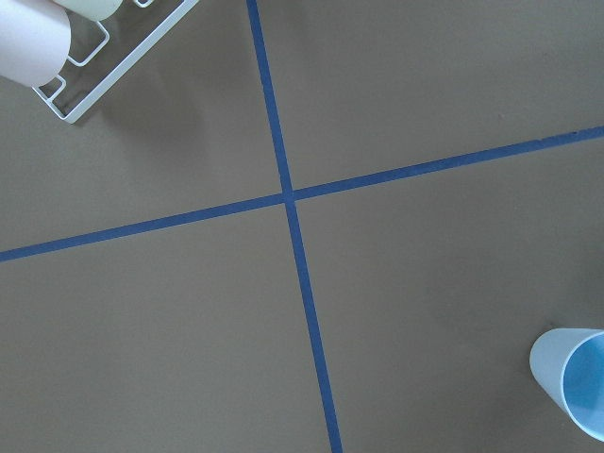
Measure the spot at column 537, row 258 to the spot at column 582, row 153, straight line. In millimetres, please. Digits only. 103
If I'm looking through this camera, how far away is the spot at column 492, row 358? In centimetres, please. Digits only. 39.0
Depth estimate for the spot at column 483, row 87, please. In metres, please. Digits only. 0.405
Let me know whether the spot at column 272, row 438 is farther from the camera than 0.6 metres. Nope
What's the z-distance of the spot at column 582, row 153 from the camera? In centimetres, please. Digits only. 39.2
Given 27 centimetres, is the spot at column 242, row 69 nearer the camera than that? Nope
